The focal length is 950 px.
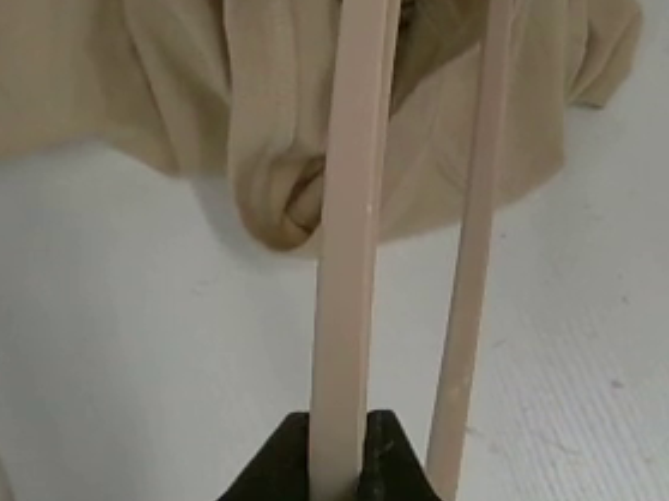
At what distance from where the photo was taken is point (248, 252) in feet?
1.275

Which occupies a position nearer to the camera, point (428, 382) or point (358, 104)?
point (358, 104)

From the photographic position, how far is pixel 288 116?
0.321 metres

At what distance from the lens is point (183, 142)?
37.7 centimetres

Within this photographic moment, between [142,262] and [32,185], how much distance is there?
0.183 ft

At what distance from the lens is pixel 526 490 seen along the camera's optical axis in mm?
368

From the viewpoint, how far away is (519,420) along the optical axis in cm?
37.4

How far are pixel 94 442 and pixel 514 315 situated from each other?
17.5cm

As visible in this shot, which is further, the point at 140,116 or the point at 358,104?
the point at 140,116

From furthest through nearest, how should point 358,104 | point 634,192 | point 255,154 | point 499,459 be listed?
point 634,192 → point 499,459 → point 255,154 → point 358,104

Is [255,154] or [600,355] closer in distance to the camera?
[255,154]

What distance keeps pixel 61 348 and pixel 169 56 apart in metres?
0.123

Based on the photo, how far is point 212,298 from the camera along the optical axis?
15.14 inches

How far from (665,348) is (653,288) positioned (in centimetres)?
2.5

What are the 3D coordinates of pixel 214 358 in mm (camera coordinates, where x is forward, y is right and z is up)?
(379, -48, -43)

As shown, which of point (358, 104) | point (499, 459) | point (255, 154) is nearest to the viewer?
point (358, 104)

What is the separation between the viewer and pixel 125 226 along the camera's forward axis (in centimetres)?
39.1

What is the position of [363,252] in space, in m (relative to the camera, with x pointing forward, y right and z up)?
(0.128, 0.004, 0.000)

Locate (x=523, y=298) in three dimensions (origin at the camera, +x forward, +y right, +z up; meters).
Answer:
(0.385, 0.078, -0.020)

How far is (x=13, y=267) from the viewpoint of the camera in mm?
387

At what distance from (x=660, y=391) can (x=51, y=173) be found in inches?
10.39

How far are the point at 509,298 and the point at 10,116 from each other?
210mm

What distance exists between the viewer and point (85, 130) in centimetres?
38.4
